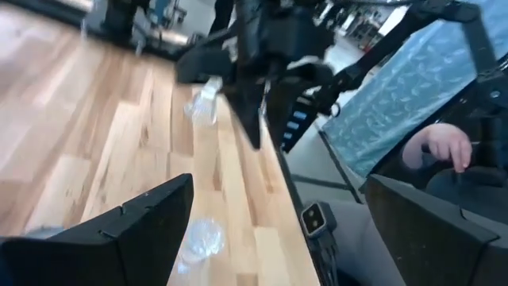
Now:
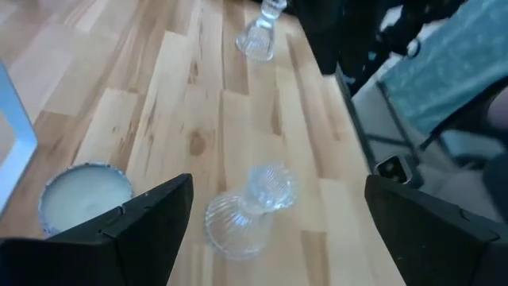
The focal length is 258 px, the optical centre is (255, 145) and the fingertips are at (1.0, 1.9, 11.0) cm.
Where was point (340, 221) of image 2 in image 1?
[271, 263]
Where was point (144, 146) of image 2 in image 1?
[95, 207]
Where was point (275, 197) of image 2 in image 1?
[207, 246]
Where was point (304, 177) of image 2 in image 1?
[240, 226]
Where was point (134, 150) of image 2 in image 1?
[86, 211]
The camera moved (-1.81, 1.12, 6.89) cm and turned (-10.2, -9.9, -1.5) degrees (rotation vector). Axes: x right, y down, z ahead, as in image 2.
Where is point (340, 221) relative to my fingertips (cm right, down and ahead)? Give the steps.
Same point in image 1: (271, 263)
Lens distortion: small
Without the rotation = (271, 263) rotated by (10.2, 9.9, 1.5) degrees = (312, 214)
Disparity in x = 312 − 340 = -28 px
Pixels from centre = 312 − 255 = 57 px
Depth = (focal length × move right − pixels from centre × move ahead) ÷ disparity = (258 × (-1.81) − 57 × 6.89) ÷ (-28) = (-466.98 − 392.73) ÷ (-28) = -859.71 ÷ (-28) = 30.7 cm
Right of the camera = (x − centre x) × depth ÷ focal length = (340 − 255) × 30.7 ÷ 258 = 10.1 cm
Down from the camera = (y − centre y) × depth ÷ focal length = (221 − 145) × 30.7 ÷ 258 = 9.0 cm
From the fingertips = (right, down, depth) − fingertips = (10.1, 9.0, 30.7) − (1.0, 1.9, 11.0) = (9.1, 7.1, 19.7) cm
If I closed now, would that point be between the fingertips? no
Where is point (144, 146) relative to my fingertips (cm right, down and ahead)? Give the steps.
Same point in image 1: (95, 207)
Lens distortion: small
Without the rotation = (95, 207) rotated by (10.2, 9.9, 1.5) degrees = (153, 154)
Disparity in x = 153 − 144 = 9 px, too small to triangulate
Depth by eye ≈ 26.7 cm
Right of the camera = (x − centre x) × depth ÷ focal length = (144 − 255) × 26.7 ÷ 258 = -11.5 cm
Down from the camera = (y − centre y) × depth ÷ focal length = (146 − 145) × 26.7 ÷ 258 = 0.1 cm
From the fingertips = (right, down, depth) − fingertips = (-11.5, 0.1, 26.7) − (1.0, 1.9, 11.0) = (-12.5, -1.8, 15.7) cm
If I closed now, would that point be between the fingertips? no
